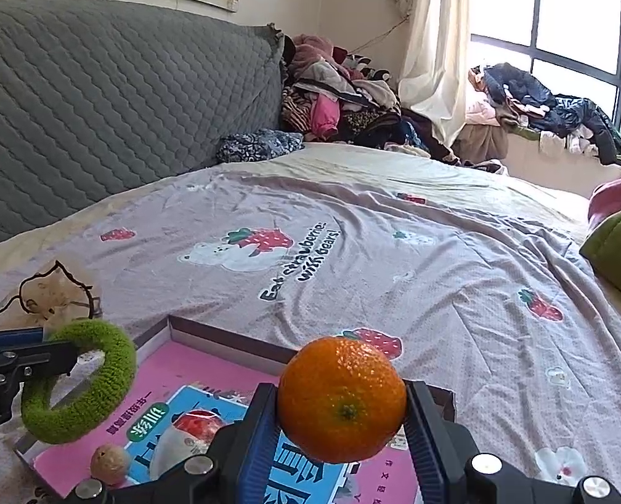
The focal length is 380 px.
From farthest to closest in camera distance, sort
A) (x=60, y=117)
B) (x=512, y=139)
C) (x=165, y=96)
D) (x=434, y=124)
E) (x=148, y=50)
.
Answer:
(x=512, y=139) → (x=434, y=124) → (x=165, y=96) → (x=148, y=50) → (x=60, y=117)

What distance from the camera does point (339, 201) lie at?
829mm

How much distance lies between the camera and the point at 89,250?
0.570 m

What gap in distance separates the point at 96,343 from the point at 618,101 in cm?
377.6

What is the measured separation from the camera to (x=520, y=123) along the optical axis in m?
2.304

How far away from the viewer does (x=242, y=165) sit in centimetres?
121.5

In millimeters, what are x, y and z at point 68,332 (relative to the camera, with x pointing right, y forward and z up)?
(-139, 180, -41)

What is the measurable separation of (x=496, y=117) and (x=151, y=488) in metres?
2.793

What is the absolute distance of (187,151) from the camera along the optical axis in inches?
47.23

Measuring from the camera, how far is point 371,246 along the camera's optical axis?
61.7cm

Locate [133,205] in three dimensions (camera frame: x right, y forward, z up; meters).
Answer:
(-0.387, 0.764, 0.110)

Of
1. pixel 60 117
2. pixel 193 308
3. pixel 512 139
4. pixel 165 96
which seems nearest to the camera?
pixel 193 308

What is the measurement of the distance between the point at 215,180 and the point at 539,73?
3046mm

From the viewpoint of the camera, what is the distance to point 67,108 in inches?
29.38

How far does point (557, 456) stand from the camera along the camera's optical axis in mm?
240

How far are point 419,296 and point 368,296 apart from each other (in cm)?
7.0

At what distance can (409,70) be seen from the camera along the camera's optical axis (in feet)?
7.301

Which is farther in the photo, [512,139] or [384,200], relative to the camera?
[512,139]

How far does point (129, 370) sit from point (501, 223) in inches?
30.83

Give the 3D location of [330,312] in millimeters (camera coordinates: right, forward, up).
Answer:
(24, 453, -74)

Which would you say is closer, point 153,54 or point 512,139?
point 153,54

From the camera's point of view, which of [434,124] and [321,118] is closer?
[321,118]

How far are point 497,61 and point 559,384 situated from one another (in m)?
3.221
